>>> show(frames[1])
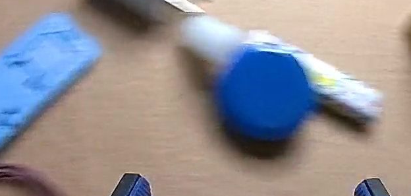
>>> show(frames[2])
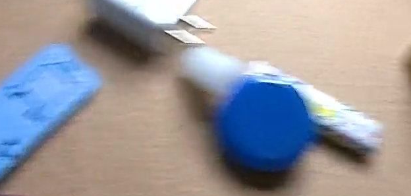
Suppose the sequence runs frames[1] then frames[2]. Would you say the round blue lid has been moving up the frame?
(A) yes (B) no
(B) no
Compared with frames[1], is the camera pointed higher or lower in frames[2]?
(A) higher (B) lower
(A) higher
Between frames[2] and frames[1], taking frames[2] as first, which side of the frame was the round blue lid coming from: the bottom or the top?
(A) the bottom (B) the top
(A) the bottom
